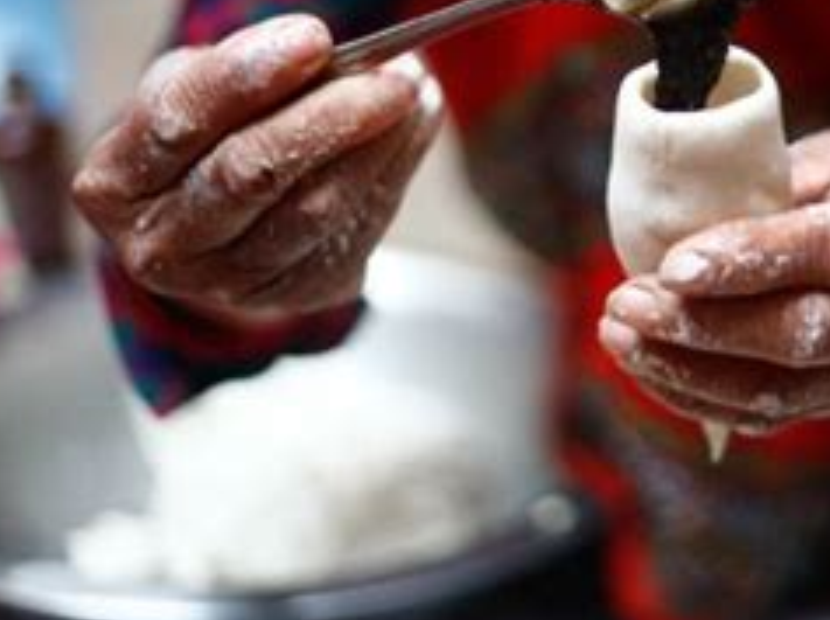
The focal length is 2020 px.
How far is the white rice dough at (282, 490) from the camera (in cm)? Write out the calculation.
Endpoints: (66, 542), (494, 466)
True size: about 23.3 cm
Size in the image = sqrt((494 - 66)^2 + (542 - 466)^2) = 435 px
Distance = focal length * true size / size in the image = 2020 * 23.3 / 435 = 108.2 cm
